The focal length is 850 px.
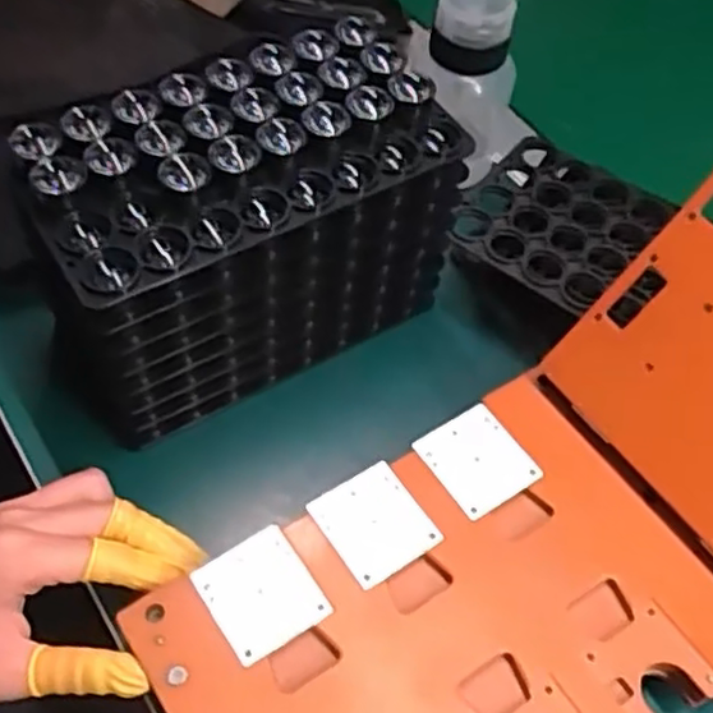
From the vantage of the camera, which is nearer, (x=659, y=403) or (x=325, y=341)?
(x=659, y=403)

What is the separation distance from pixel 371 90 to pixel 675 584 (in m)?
0.261

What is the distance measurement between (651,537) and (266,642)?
179 mm

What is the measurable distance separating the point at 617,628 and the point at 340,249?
0.211m

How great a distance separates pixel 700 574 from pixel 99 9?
507 mm

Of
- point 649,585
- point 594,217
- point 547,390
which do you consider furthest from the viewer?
point 594,217

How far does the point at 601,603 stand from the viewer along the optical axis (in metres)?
0.372

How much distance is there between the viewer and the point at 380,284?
17.88 inches

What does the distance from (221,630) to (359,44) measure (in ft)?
0.916

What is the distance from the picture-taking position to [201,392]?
43.3cm

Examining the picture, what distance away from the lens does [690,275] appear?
0.381 m

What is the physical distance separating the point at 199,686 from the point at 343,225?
210 mm

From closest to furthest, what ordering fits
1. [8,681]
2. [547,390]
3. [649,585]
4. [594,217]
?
1. [8,681]
2. [649,585]
3. [547,390]
4. [594,217]

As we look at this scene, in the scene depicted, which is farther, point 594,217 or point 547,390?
point 594,217

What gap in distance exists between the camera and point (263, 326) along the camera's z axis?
16.51 inches

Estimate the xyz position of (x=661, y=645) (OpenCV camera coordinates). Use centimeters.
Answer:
(13.0, 12.4, 36.3)

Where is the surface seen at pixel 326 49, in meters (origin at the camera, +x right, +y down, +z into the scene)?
(-0.015, -0.147, 0.413)

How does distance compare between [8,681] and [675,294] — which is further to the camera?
[675,294]

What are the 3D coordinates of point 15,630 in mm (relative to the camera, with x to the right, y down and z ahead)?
(-142, 114, 347)

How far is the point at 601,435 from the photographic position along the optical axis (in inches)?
16.09

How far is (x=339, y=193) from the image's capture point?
1.251 ft

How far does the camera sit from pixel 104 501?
0.381 m

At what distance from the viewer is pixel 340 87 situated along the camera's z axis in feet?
1.308
